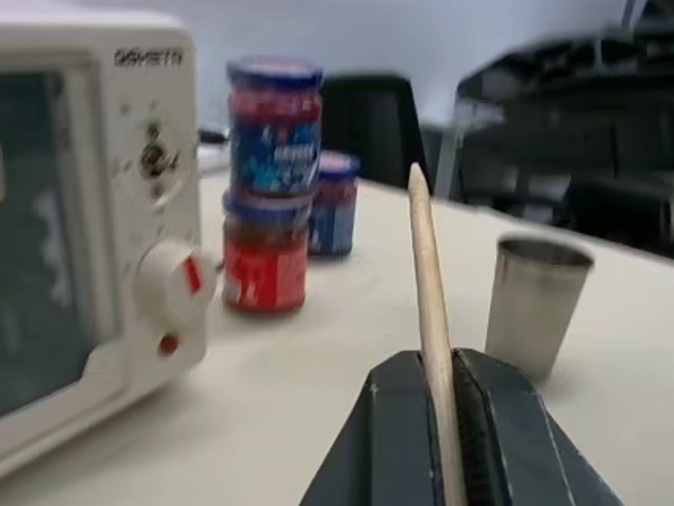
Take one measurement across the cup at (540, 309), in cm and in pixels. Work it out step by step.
Real span ≈ 5.4 cm
Opposite edges: (492, 290), (570, 321)
Apparent span = √((570 - 492)² + (321 - 290)²) = 84 px
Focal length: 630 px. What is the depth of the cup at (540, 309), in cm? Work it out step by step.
Distance from the camera = focal length × real span / apparent span = 630 × 5.4 / 84 = 40.5 cm
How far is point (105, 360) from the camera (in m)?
0.277
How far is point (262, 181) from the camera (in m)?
0.396
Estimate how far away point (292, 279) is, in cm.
44.3
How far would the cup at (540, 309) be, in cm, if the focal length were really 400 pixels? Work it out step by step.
Distance from the camera = focal length × real span / apparent span = 400 × 5.4 / 84 = 25.7 cm
